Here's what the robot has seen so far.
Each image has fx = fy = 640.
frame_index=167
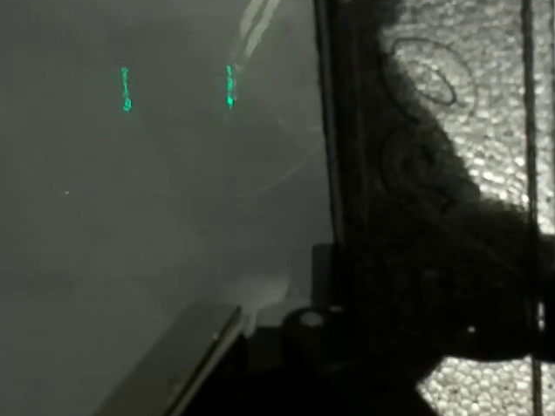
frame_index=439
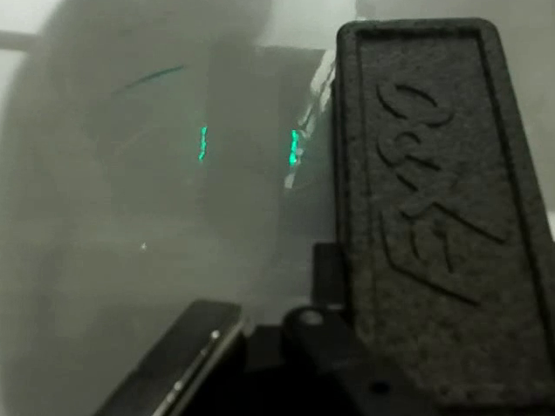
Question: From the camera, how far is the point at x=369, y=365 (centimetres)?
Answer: 9.9

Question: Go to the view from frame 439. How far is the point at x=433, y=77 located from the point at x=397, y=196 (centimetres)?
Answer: 4.1

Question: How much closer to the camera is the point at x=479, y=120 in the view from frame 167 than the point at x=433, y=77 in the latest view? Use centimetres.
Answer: 3.1

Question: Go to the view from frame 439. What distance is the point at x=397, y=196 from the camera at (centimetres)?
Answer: 15.1

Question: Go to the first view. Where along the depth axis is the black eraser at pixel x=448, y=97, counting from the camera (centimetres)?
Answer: 14.1

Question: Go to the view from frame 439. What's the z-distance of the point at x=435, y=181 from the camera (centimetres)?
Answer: 15.2

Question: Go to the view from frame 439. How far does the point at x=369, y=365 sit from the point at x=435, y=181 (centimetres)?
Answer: 6.7

